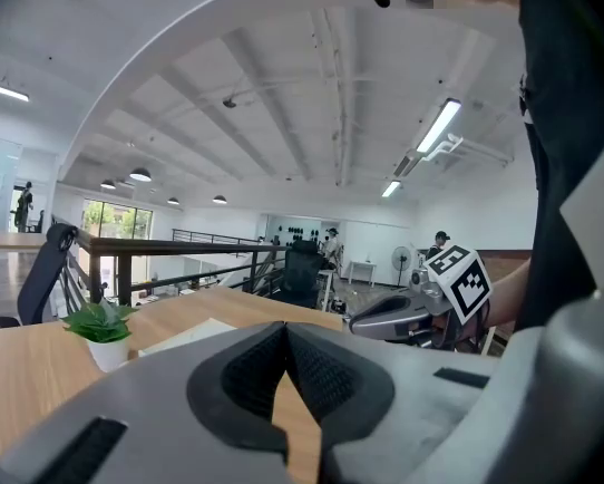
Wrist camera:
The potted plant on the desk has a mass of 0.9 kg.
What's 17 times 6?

17 times 6 is 102.

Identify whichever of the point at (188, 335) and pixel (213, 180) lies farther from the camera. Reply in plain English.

The farther one is pixel (213, 180).

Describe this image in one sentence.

A wide-angle gripper view of a wooden desk with a small potted plant, a second hand-held device with a marker cube on the right, and a bright white office with railings and a few people behind.

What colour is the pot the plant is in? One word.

White

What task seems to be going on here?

Someone seems to be using hand-held grippers at a desk, possibly to collect manipulation data.

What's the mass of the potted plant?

The potted plant has a mass of 0.9 kg.

